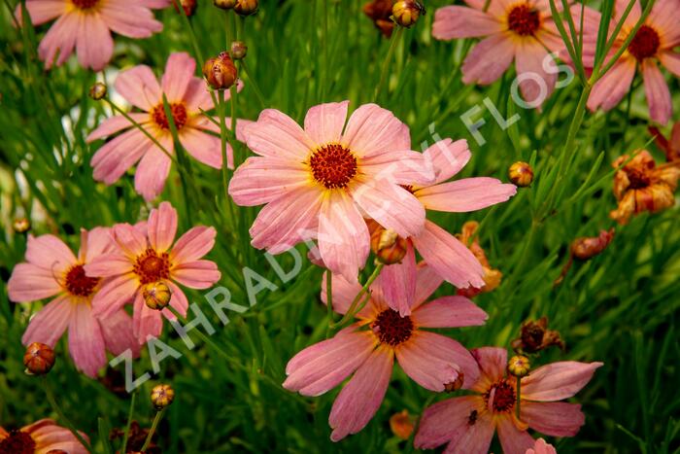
Say the depth of the pink petal at [465, 194]. Roughly is fine.
=> 9 inches
Which of the wilted flower at [643, 186] and the flower center disc at [333, 166] is the camera farther from?
=> the wilted flower
Depth to the pink flower at [330, 181], please. Roughly is fine.
=> 9 inches
